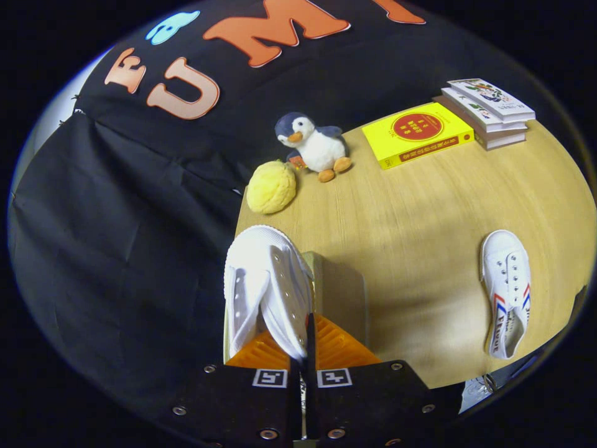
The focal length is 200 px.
* **range the yellow round plush at x=270, y=186 to the penguin plush at x=313, y=146:** 6.4 inches
* **the wooden table at x=407, y=236 z-depth:** 13.3 inches
* **distance from the white canvas shoe at x=265, y=285 to the surface at x=178, y=132:** 36.7 inches
* **estimated depth of the yellow round plush at x=270, y=186:** 20.8 inches
* **farther target (the surface at x=178, y=132, the white canvas shoe at x=265, y=285):** the surface at x=178, y=132
* **the yellow book at x=416, y=133 z distance from camera:** 14.9 inches
* **distance the yellow book at x=416, y=133 to the surface at x=214, y=214:** 38.0 inches
* **less depth (the penguin plush at x=313, y=146 vs the surface at x=272, y=129):** the penguin plush at x=313, y=146
